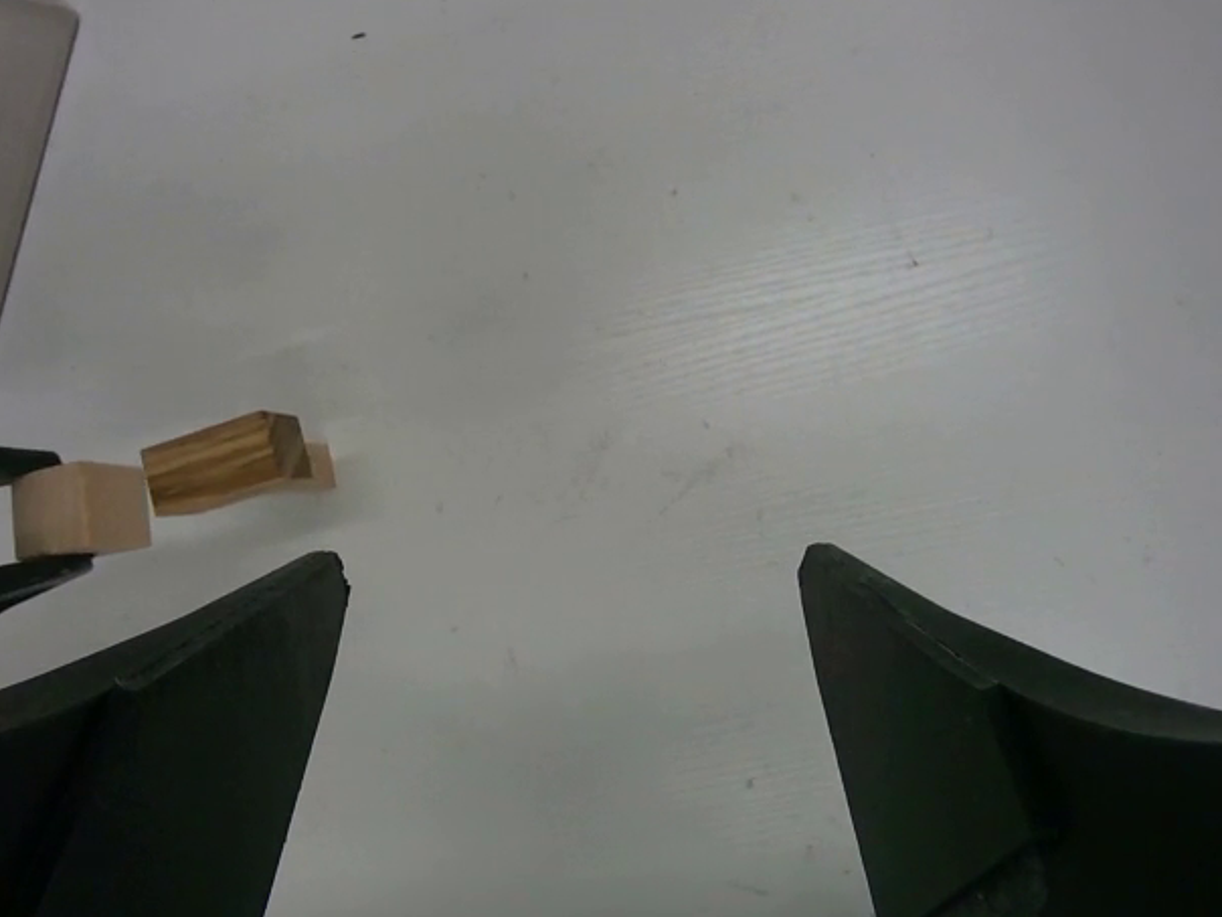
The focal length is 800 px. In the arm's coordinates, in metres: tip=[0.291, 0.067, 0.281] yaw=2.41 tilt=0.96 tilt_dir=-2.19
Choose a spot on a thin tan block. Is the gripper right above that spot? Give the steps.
Thin tan block: at (75, 507)
Going straight down, the gripper lands at: (672, 538)
Error right in the picture ≈ -0.187 m
Error up in the picture ≈ 0.015 m
Picture right, in the arm's axes = (cos(yaw), sin(yaw)) = (cos(2.41), sin(2.41)) = (-0.744, 0.668)
Picture up, in the arm's axes = (-sin(yaw), cos(yaw)) = (-0.668, -0.744)
Move = error right * picture right + error up * picture up = -0.187 * (-0.744, 0.668) + 0.015 * (-0.668, -0.744) = (0.129, -0.136) m
New position = tip + move = (0.291, 0.067) + (0.129, -0.136) = (0.420, -0.069) m
Distance to move = sqrt(0.129^2 + (-0.136)^2) = 0.187 m
Lined up (within 0.02 m)? 0.187 >= 0.02, so no
